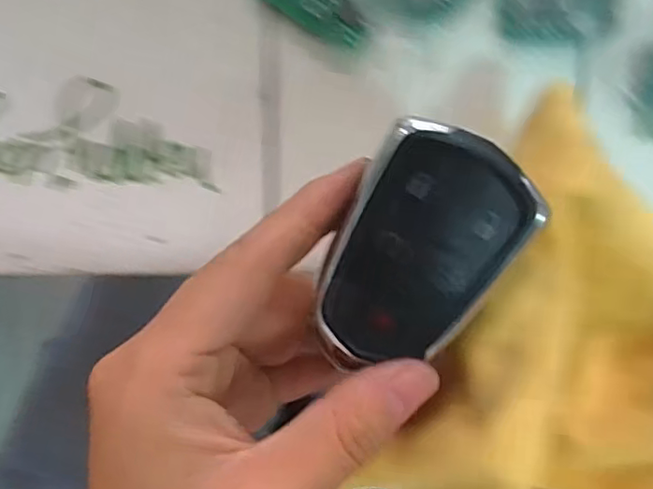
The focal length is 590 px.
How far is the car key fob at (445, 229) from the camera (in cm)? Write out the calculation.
Edges: (500, 148), (332, 357)
True span ~ 6.7 cm
Span in the image = sqrt((500 - 332)**2 + (357 - 148)**2) = 268 px
Distance from the camera = focal length * true span / span in the image = 590 * 6.7 / 268 = 14.8 cm
